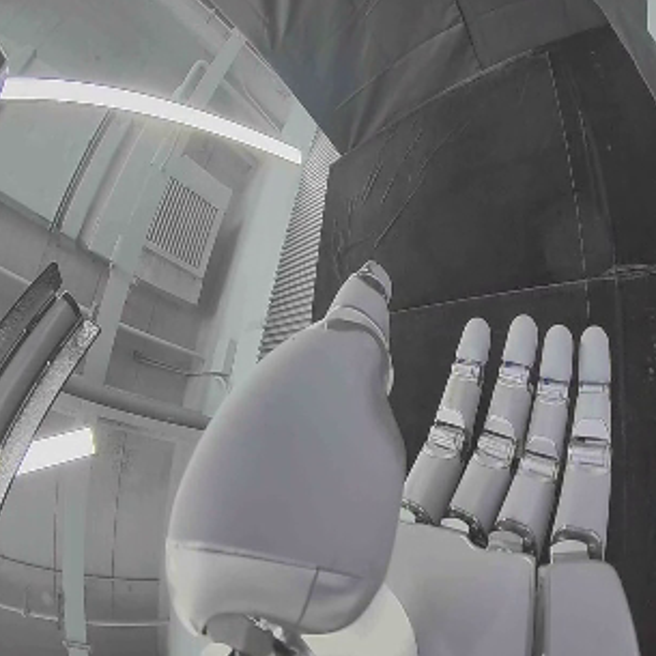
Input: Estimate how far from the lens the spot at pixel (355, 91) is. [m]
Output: 1.128 metres
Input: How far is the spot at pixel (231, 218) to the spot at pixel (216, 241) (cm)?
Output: 22.4 centimetres
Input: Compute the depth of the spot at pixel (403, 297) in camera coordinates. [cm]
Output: 87.7 centimetres
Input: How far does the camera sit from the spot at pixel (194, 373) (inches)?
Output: 80.9 inches
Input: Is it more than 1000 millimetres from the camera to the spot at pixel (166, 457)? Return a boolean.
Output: True
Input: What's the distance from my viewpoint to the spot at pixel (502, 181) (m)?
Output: 0.710 metres
